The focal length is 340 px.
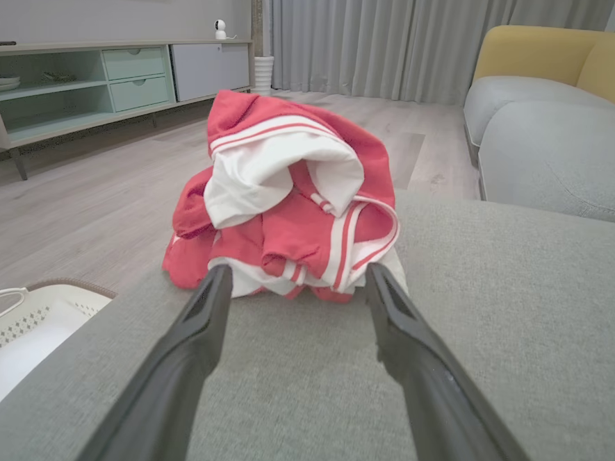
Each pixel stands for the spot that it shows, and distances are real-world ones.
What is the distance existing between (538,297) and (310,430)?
19.8 centimetres

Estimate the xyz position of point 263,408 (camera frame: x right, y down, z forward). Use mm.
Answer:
(-25, 99, 183)

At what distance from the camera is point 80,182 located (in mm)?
1401

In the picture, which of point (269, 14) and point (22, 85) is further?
point (269, 14)

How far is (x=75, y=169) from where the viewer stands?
5.058 ft

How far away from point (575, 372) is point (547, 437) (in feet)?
0.171

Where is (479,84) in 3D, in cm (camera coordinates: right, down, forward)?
(111.9, -95.2, 227.3)

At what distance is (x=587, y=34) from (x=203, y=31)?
2.650m

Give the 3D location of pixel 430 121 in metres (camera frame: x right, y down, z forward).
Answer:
(0.949, -0.836, 2.689)

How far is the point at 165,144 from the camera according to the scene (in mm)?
1918

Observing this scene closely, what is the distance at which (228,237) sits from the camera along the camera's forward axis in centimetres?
22.9

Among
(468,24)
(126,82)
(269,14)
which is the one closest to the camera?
(126,82)

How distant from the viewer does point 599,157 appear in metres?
0.686

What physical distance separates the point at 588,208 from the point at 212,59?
7.858 feet

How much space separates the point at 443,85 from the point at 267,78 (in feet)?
5.555

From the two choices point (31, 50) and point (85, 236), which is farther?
point (31, 50)

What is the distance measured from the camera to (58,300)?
2.071 feet

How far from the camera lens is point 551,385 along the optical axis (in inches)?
7.53

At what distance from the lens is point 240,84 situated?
2764mm

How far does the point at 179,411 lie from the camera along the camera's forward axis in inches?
2.55

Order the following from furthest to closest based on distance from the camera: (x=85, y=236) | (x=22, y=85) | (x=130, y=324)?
(x=22, y=85) → (x=85, y=236) → (x=130, y=324)

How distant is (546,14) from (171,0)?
2.992 m

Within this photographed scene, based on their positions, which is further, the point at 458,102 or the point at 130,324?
the point at 458,102
